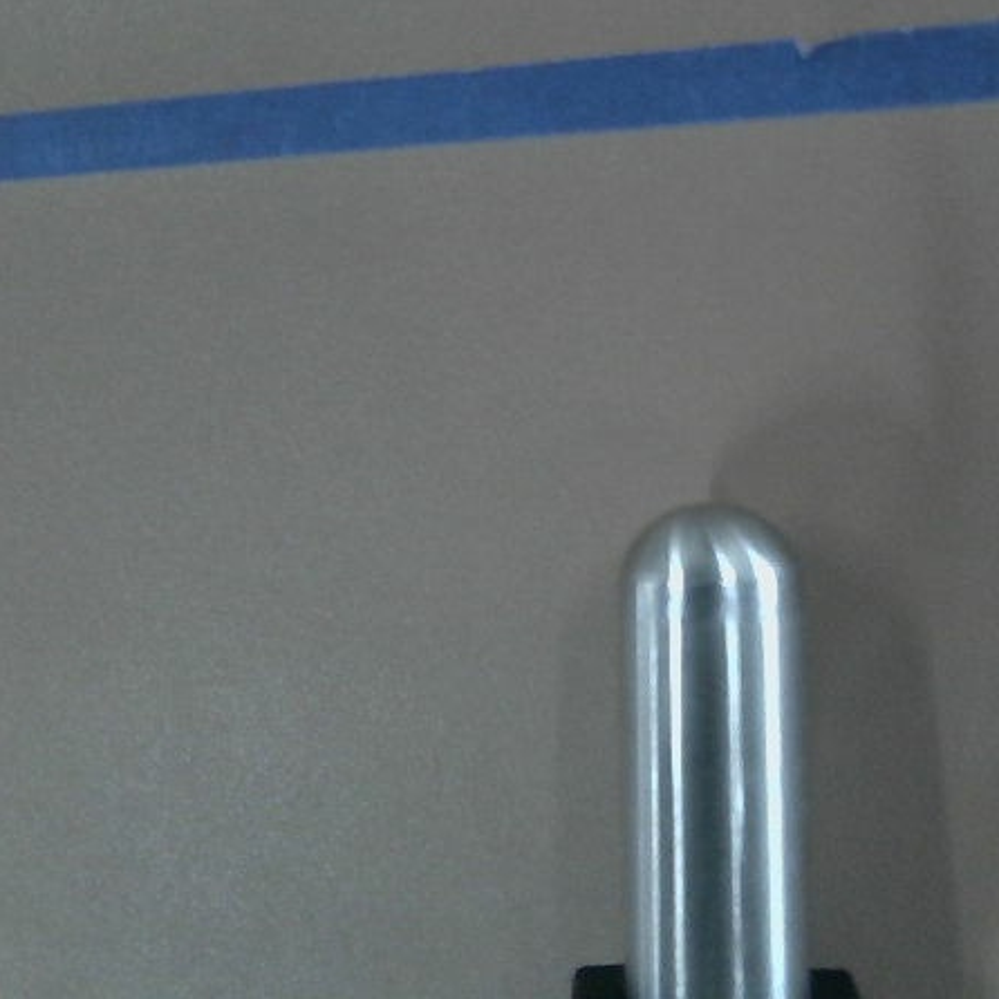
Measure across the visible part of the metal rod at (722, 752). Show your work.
Real size ≈ 2.3 cm
Endpoints: (632, 752), (800, 752)
Size in pixels = 800 - 632 = 168 px
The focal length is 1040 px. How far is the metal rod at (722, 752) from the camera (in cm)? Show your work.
Distance from the camera = focal length × real size / size in pixels = 1040 × 2.3 / 168 = 14.2 cm
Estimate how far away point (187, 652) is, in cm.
17.2
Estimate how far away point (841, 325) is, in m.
0.143
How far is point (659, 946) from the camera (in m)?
0.138
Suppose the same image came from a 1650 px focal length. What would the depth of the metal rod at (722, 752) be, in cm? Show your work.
Distance from the camera = focal length × real size / size in pixels = 1650 × 2.3 / 168 = 22.6 cm
